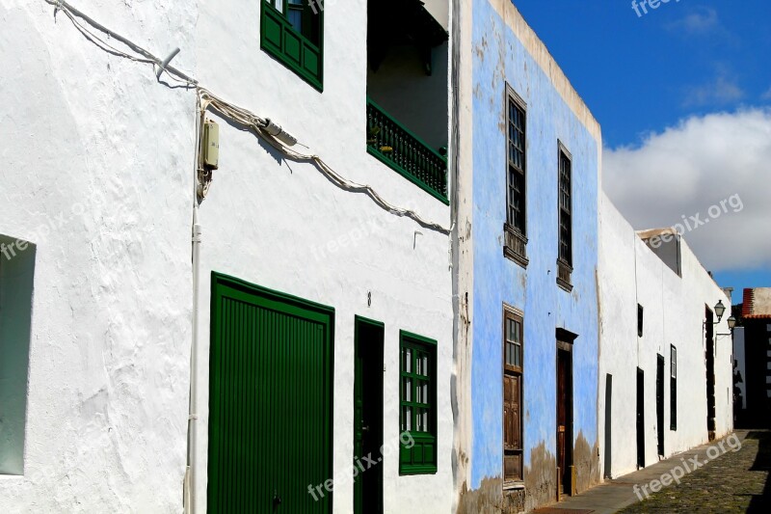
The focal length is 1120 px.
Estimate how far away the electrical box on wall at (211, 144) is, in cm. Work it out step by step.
Endpoints: (211, 120), (210, 169)
Actual span ≈ 33.4 cm
Span in the image = √((211 - 210)² + (169 - 120)²) = 49 px
Distance from the camera = focal length · actual span / span in the image = 1120 · 33.4 / 49 = 763.4 cm
